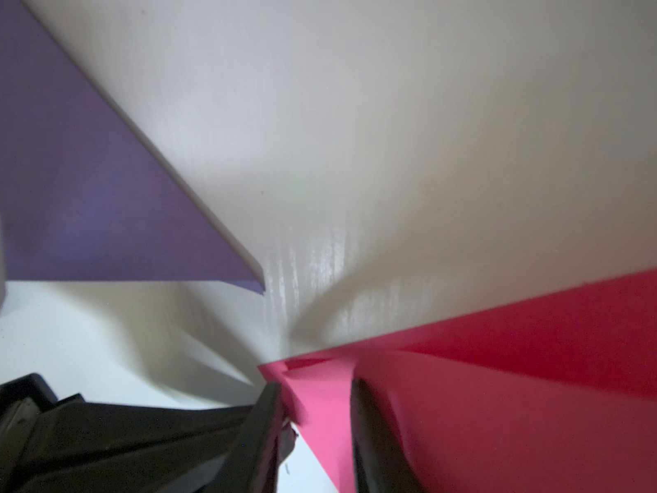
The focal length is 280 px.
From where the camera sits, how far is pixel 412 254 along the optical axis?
72 millimetres

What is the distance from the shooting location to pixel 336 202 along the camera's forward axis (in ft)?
0.238

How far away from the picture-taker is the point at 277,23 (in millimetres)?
60

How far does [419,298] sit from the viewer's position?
0.076m

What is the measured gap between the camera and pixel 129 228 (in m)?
0.094

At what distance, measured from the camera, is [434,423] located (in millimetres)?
83

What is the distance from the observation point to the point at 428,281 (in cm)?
7.4

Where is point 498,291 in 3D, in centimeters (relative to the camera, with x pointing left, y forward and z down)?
(-4.1, 7.0, 1.0)

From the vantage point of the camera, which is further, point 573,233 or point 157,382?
point 157,382

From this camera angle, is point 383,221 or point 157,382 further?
point 157,382

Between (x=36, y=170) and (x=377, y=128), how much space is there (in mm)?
116

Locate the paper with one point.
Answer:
[510,385]

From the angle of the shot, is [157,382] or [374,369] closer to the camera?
[374,369]

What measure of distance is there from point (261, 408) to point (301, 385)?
0.93 inches

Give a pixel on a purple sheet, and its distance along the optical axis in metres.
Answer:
(83, 192), 0.090 metres

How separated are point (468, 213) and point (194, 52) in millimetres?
76

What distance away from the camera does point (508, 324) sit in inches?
2.68

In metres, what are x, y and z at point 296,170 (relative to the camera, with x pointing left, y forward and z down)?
(0.009, 0.072, -0.019)

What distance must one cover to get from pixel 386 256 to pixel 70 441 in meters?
0.130
